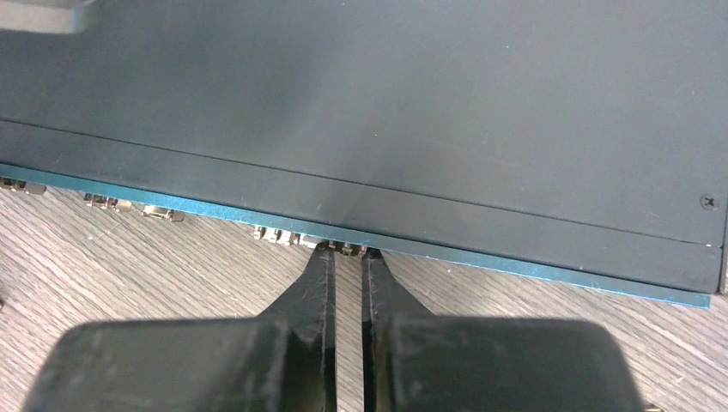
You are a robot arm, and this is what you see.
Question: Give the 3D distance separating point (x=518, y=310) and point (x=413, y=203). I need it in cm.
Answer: about 8.0 centimeters

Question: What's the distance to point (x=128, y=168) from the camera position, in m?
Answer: about 0.130 meters

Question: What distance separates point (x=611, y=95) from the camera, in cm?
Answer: about 12.3 centimeters

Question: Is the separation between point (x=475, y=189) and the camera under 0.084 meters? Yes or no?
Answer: no

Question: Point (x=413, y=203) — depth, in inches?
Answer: about 4.9 inches

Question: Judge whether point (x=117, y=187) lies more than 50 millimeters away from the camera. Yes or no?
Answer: yes

